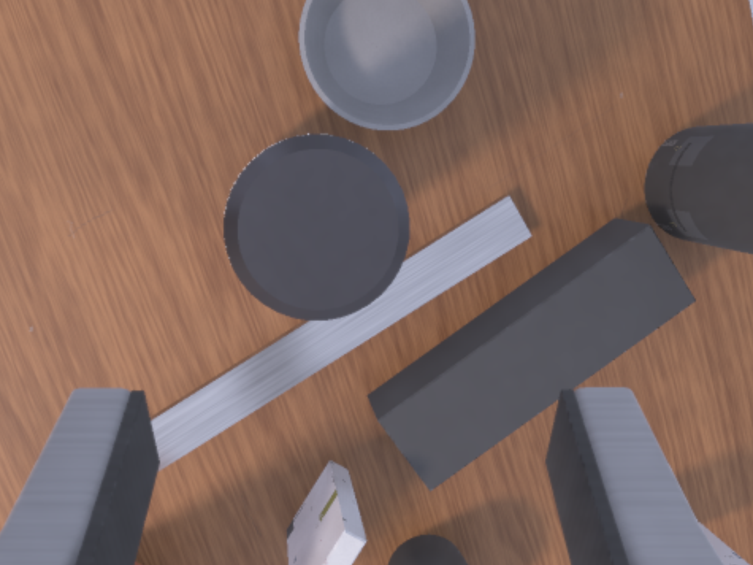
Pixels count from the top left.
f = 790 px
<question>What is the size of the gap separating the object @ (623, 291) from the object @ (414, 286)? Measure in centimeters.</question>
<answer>1.8 centimetres</answer>
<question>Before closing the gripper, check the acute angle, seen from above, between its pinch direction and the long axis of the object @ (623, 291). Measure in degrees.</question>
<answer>35°</answer>
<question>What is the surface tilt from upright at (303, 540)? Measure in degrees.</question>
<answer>0°</answer>
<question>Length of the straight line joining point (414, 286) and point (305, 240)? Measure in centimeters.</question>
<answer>14.2 centimetres</answer>
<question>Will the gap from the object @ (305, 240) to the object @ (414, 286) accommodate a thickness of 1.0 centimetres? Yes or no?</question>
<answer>yes</answer>
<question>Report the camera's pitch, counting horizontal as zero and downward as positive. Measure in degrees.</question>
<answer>78°</answer>
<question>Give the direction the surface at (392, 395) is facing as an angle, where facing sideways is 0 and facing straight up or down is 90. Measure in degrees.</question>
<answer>0°</answer>
